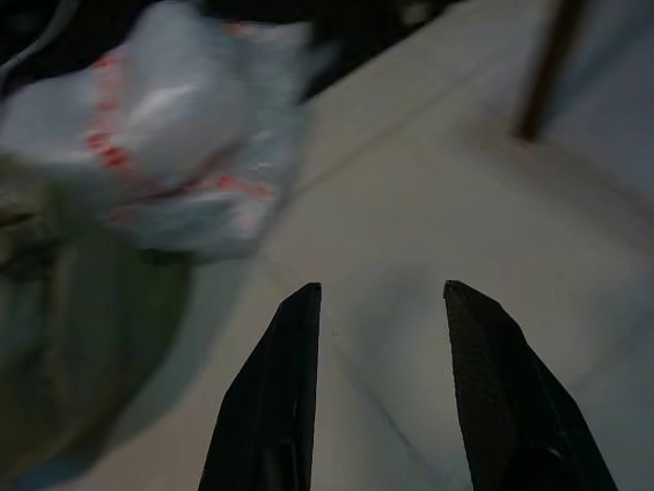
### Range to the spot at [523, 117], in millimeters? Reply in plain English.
The spot at [523, 117] appears at a camera distance of 830 millimeters.

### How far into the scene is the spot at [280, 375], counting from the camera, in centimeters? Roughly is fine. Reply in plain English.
In camera coordinates, the spot at [280, 375] has a depth of 8 centimeters.

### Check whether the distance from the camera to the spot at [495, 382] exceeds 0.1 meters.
No

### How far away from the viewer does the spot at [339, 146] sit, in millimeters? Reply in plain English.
The camera sees the spot at [339, 146] at a depth of 910 millimeters.

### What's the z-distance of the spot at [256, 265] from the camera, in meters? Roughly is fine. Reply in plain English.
The spot at [256, 265] lies at roughly 0.84 meters from the camera.

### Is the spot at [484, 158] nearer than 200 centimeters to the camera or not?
Yes

